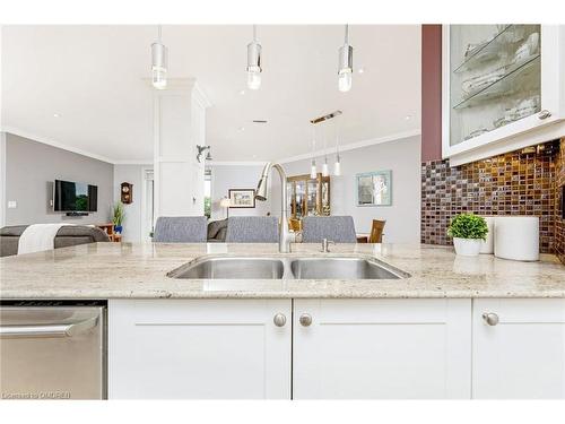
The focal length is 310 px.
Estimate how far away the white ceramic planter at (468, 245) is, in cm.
131.5
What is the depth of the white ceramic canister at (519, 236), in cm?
119.0
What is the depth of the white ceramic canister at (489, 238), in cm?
138.6
